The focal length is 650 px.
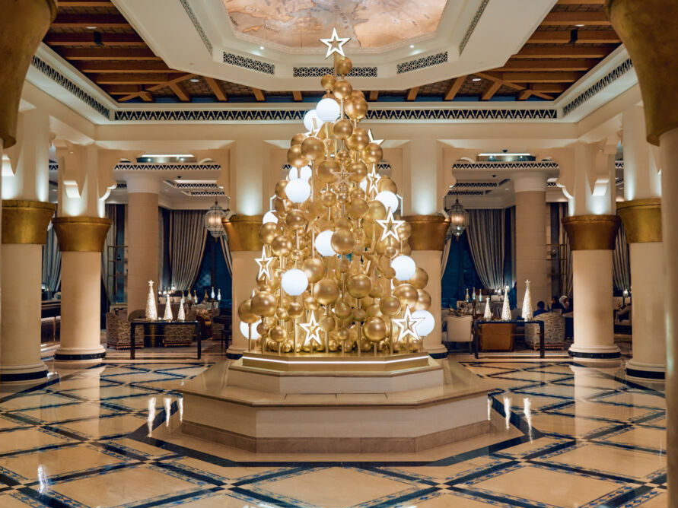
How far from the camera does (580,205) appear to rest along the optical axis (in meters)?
9.97

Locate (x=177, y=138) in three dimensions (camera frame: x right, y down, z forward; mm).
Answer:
(-2452, -1752, 9811)

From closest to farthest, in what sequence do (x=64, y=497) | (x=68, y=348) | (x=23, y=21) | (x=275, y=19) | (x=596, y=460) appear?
(x=23, y=21) < (x=64, y=497) < (x=596, y=460) < (x=275, y=19) < (x=68, y=348)

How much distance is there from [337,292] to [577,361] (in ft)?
19.5

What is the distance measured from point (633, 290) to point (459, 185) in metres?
9.10

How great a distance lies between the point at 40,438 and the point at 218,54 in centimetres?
465

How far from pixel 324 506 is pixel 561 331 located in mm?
9278

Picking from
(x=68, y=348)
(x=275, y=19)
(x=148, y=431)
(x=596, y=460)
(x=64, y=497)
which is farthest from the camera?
(x=68, y=348)

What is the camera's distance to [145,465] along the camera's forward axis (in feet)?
13.8

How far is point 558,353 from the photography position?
11.1 metres

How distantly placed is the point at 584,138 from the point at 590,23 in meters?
3.34

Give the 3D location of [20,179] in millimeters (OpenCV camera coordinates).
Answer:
(-3852, -905, 7787)

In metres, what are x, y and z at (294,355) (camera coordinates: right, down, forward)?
(-0.36, 0.82, 5.21)

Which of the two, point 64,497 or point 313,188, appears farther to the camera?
point 313,188

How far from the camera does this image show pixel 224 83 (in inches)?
350

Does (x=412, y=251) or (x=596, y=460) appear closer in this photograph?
(x=596, y=460)

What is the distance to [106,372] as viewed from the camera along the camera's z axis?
883cm

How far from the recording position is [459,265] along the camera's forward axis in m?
20.0

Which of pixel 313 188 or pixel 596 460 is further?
pixel 313 188

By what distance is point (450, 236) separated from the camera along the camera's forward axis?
15.6 m

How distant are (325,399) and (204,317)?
9.16 m

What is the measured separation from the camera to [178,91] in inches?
358

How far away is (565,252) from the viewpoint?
1782 centimetres
